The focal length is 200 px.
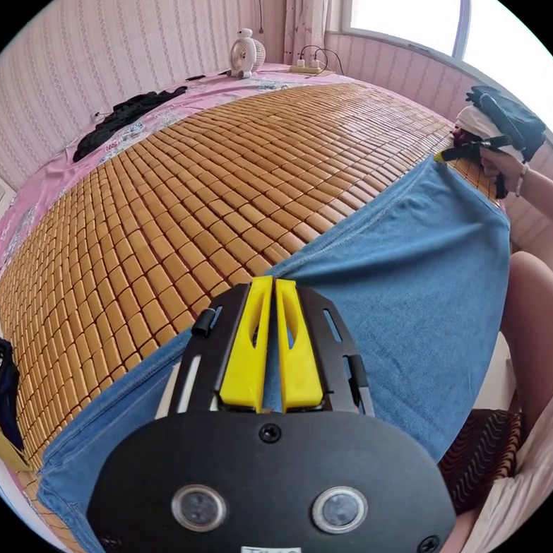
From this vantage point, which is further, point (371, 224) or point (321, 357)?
point (371, 224)

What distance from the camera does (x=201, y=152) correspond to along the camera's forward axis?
385 millimetres

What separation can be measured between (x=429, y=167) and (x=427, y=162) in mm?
24

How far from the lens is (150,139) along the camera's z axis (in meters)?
0.469

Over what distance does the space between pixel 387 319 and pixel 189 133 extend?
0.635 m

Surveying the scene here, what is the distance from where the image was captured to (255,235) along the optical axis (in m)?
0.266

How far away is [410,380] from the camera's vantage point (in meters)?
0.165

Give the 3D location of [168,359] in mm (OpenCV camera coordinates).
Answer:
(-115, 88, 184)

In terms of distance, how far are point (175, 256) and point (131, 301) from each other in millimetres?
86

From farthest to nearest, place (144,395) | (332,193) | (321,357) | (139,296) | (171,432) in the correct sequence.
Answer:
(332,193), (139,296), (144,395), (321,357), (171,432)

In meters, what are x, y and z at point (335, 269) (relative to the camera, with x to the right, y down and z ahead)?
(0.068, -0.008, 0.225)

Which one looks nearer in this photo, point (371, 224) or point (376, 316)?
point (376, 316)

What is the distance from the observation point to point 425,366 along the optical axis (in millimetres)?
170

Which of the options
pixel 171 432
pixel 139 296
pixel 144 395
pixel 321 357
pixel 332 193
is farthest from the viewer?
pixel 332 193

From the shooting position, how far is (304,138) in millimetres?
405

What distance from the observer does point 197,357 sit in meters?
0.072

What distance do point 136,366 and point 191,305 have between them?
0.322 ft

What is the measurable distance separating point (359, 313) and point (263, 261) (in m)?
0.126

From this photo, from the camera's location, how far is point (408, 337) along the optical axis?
186 millimetres

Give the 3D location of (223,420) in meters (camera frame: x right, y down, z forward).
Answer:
(-0.015, 0.042, 0.048)

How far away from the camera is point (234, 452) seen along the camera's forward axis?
1.59 inches

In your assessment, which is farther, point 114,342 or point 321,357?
point 114,342

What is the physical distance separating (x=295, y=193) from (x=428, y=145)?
534mm
